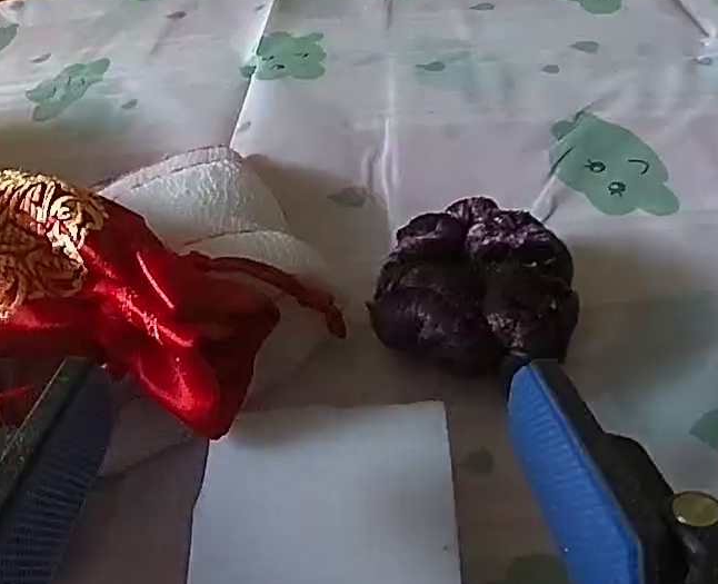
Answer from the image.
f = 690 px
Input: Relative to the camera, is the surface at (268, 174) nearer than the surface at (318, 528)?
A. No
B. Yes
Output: A
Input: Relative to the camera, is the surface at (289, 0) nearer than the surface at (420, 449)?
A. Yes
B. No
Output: B
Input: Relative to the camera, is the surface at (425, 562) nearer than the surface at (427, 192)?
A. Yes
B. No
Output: A
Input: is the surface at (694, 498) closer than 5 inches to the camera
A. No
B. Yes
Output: B
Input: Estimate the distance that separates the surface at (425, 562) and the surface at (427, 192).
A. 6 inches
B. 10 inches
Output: A
